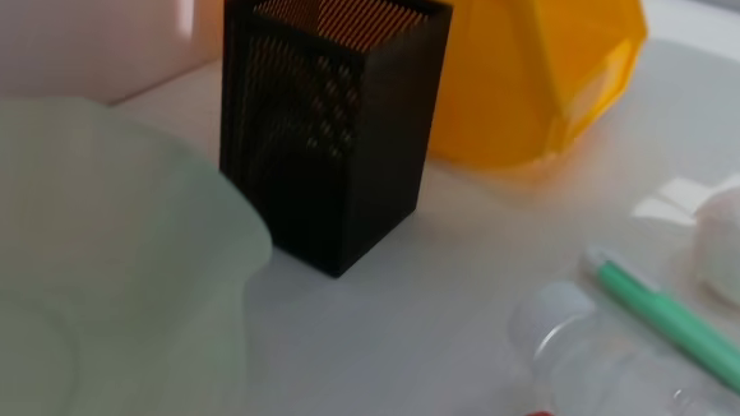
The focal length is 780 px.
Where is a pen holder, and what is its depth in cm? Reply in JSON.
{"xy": [333, 119], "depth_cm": 31.0}
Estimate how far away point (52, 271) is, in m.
0.315
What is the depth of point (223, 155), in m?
0.351
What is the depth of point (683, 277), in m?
0.367
